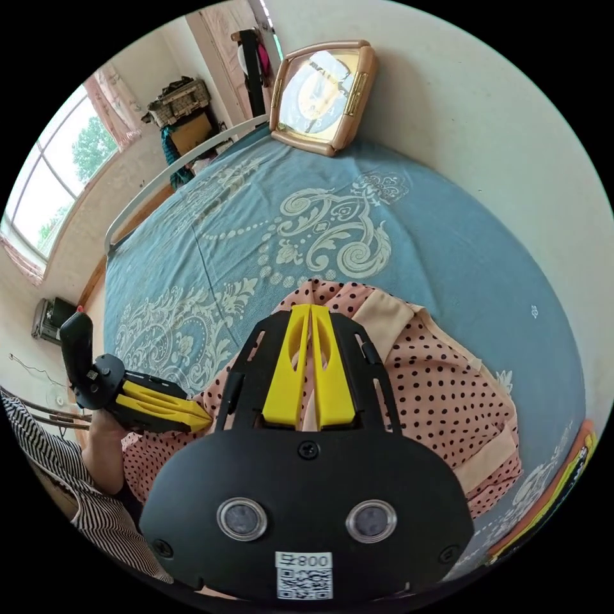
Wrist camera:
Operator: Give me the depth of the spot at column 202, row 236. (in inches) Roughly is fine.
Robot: 16 in.
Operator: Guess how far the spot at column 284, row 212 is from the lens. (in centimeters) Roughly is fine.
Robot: 38 cm.
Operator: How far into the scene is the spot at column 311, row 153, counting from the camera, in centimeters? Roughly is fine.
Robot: 46 cm.
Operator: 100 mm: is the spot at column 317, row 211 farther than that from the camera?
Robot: Yep.
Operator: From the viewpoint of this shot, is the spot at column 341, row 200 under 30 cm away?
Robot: Nope.
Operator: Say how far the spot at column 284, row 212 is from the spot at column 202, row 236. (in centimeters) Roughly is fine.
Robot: 23 cm.
